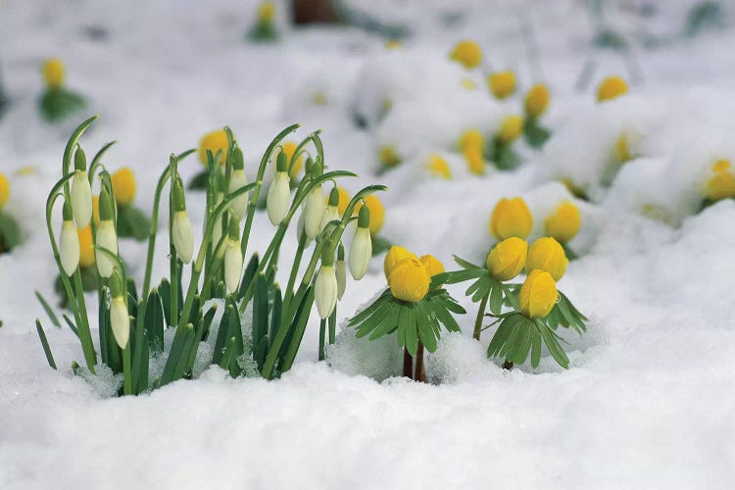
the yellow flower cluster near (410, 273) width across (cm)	2.4
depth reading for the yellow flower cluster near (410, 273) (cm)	58.7
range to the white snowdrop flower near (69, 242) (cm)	56.5
